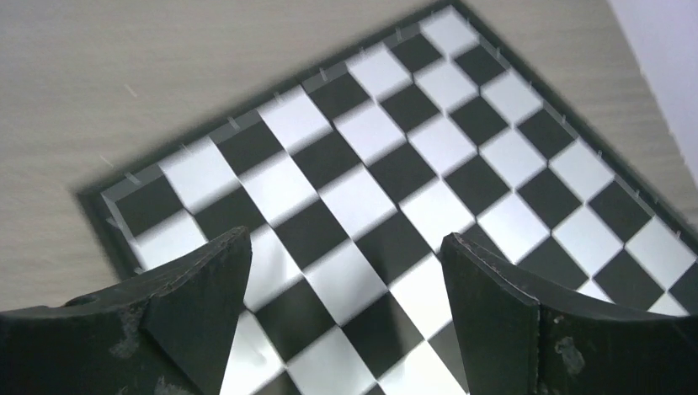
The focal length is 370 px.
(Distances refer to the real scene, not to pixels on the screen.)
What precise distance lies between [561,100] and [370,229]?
179 millimetres

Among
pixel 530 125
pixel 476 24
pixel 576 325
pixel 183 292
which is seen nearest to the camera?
pixel 576 325

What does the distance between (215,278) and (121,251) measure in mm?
133

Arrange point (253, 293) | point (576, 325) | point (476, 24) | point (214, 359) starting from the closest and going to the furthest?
point (576, 325), point (214, 359), point (253, 293), point (476, 24)

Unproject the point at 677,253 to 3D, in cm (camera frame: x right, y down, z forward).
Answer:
(21.6, 3.7, 23.4)

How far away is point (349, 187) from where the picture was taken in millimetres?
232

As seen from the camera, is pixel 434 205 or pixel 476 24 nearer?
pixel 434 205

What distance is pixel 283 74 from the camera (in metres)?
0.28

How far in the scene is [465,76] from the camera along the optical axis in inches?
10.65

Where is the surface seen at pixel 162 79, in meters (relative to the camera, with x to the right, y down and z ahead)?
(-0.141, -0.089, 0.274)

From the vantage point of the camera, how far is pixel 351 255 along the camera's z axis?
0.712 ft

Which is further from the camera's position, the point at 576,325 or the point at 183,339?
the point at 183,339

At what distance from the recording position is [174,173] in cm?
22.8

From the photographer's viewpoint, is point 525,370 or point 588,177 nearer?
point 525,370

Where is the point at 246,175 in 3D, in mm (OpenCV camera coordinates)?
(-65, -14, 230)

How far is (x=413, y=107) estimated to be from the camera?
0.26m

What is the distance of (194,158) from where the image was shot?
0.23 meters

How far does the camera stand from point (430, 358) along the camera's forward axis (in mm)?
200

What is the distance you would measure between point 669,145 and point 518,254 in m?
0.19

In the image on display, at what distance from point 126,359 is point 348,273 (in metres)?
0.15

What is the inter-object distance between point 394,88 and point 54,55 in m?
0.26

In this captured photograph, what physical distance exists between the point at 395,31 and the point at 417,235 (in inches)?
6.37

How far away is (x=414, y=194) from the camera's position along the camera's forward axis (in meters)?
0.23
